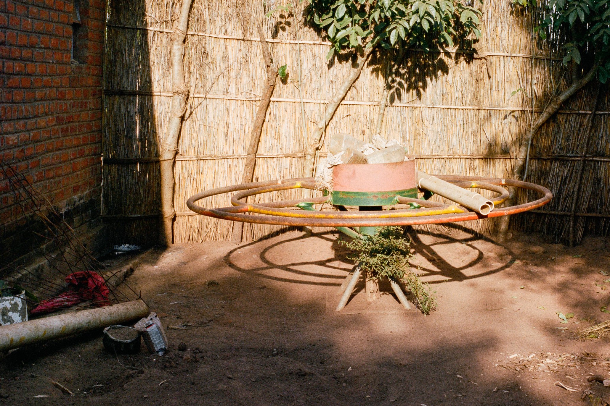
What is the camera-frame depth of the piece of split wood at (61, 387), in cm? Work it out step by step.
Edge pixels: (51, 380), (73, 395)
Actual size across the line of sight ≈ 13.0 cm
Apparent size = √((73 - 51)² + (395 - 380)²) = 27 px
Focal length ≈ 620 px
Distance = focal length × actual size / apparent size = 620 × 13.0 / 27 = 298.5 cm
